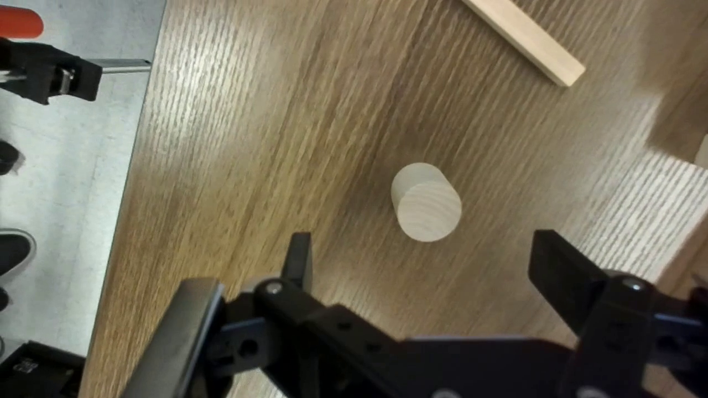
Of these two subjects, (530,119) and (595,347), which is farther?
(530,119)

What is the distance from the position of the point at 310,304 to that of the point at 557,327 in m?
0.200

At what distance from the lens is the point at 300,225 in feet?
0.728

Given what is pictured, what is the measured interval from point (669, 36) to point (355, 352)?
0.689 feet

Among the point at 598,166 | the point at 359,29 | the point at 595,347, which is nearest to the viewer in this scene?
the point at 595,347

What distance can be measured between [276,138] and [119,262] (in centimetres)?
11.7

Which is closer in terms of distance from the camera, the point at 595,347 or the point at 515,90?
the point at 595,347

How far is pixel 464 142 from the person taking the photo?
0.205m

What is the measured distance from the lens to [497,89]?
19.7 cm

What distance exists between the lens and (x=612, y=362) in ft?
0.250

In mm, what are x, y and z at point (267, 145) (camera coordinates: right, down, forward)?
(-44, -28, 206)

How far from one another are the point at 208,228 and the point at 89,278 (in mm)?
1126

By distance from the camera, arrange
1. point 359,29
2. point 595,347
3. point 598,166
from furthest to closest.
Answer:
1. point 598,166
2. point 359,29
3. point 595,347

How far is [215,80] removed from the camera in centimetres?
19.5

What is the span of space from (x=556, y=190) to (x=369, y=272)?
0.361ft

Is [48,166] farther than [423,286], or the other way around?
[48,166]

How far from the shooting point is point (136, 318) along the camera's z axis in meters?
0.242

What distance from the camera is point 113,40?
0.893 metres

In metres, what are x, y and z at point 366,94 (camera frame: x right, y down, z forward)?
(0.006, -0.052, 0.198)

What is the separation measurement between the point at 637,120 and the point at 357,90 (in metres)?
0.140

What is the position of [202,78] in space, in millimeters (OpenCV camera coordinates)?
(-73, -59, 195)

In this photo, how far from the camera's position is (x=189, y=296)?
10.4 centimetres

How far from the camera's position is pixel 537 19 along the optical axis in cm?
18.6
